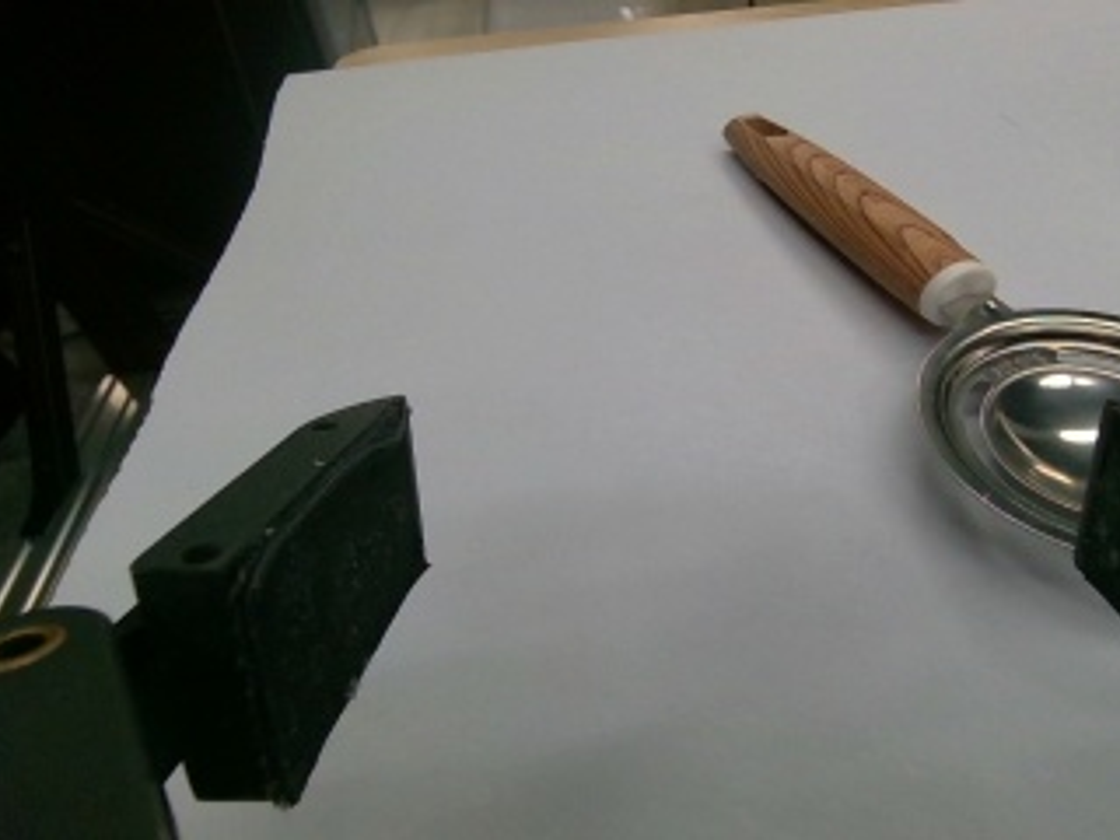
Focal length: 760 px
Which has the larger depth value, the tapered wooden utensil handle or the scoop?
The tapered wooden utensil handle
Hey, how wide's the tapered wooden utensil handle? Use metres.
0.019 m
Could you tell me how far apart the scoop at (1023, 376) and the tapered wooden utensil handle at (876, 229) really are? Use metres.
0.058 m
